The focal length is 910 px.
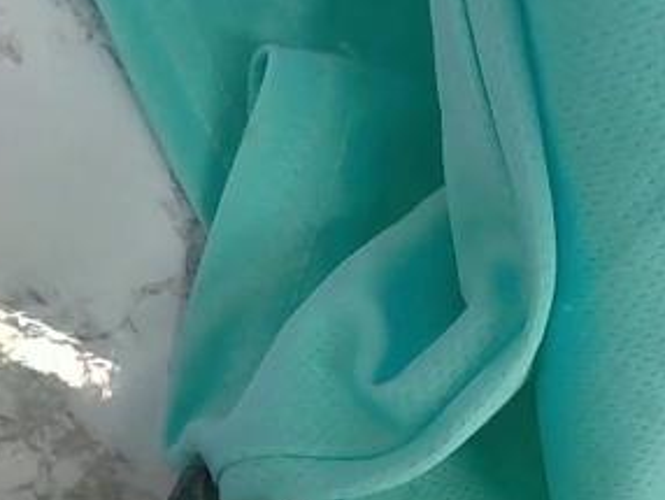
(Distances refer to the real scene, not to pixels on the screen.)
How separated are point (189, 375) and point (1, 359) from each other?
1.20 inches

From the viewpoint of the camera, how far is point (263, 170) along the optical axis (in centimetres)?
15.5

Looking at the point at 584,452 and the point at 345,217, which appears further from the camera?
the point at 345,217

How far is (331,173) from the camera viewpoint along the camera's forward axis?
15.9 cm

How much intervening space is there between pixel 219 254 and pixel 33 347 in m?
0.034

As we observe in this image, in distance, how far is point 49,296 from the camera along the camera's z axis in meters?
0.142

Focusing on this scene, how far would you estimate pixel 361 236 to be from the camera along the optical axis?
15.9cm

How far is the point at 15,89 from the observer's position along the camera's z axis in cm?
14.4

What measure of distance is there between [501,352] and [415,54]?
6.7 cm

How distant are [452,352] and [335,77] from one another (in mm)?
59

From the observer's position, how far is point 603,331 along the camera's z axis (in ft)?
0.433

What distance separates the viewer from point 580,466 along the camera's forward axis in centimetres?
14.0

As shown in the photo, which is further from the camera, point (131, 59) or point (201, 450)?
point (131, 59)

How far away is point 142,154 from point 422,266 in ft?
0.164

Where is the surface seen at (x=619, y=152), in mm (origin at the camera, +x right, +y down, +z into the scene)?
(37, -12, 127)

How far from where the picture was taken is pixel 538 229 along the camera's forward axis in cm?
12.6

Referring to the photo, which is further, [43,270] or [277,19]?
[277,19]

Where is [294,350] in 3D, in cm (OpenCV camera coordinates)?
(-0.5, 1.4, 12.7)

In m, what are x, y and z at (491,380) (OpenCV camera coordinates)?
(0.021, 0.017, 0.121)

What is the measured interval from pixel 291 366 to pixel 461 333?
0.023m

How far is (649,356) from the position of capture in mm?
132
